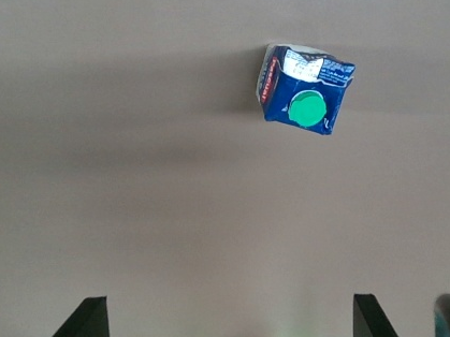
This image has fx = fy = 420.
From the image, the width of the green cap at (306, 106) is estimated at 33 mm.
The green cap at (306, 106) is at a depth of 371 mm.
